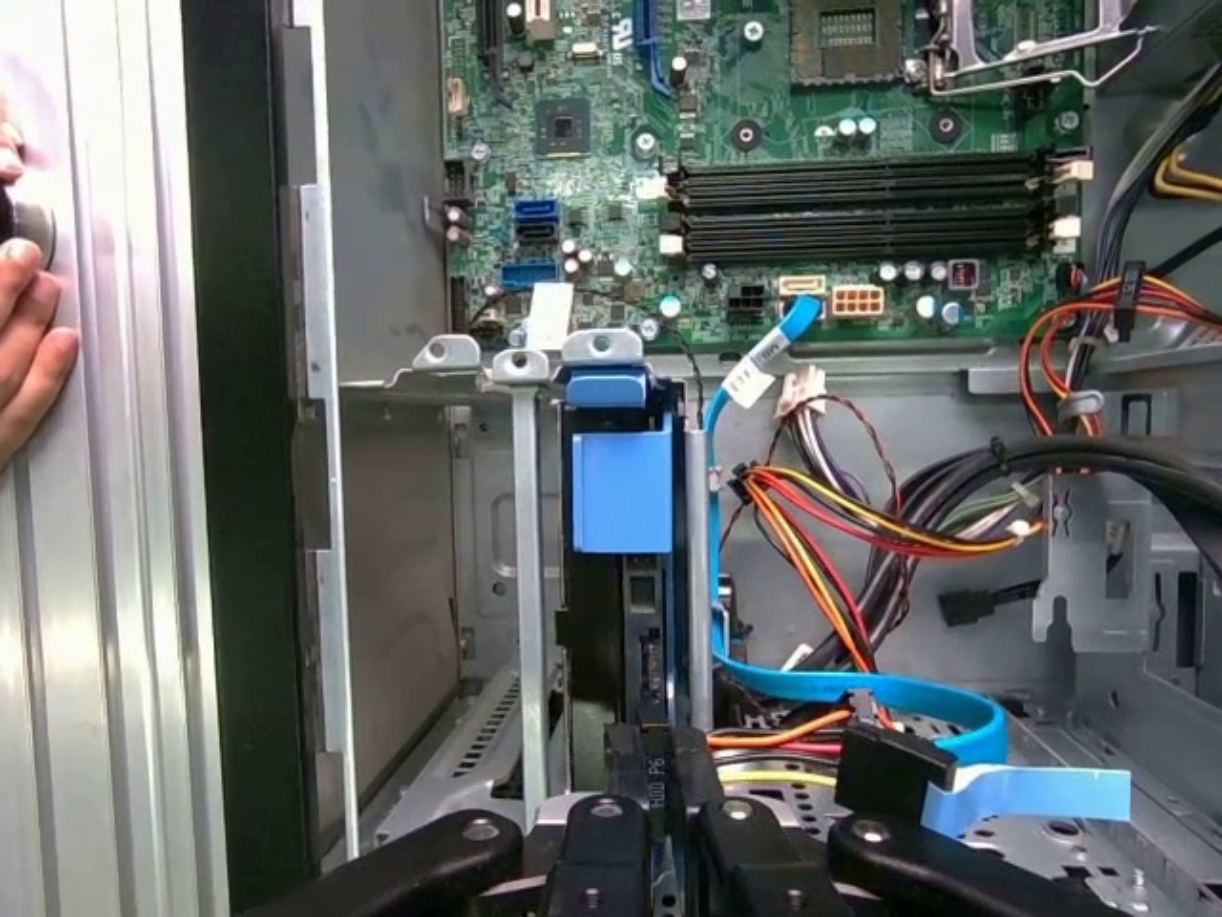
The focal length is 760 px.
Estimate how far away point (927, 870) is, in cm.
9.5
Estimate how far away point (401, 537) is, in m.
0.263
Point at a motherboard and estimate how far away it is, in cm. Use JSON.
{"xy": [701, 163], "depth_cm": 29.5}
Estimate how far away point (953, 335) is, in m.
0.293
